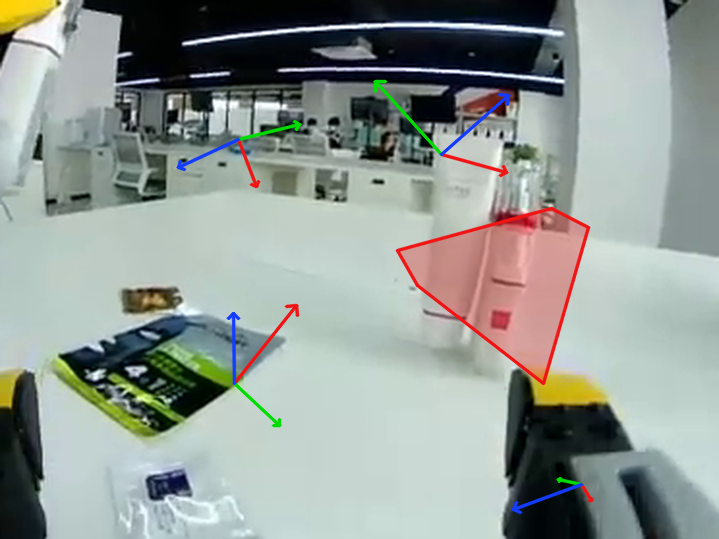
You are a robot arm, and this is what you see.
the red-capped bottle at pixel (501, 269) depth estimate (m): 0.30
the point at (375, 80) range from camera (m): 4.69
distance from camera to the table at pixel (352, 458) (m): 0.22
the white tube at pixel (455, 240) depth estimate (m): 0.33
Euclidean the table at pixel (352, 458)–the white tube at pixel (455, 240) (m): 0.19
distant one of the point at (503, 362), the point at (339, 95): point at (339, 95)
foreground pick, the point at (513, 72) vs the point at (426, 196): point at (426, 196)
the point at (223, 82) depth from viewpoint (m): 4.51
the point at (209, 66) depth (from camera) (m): 4.46
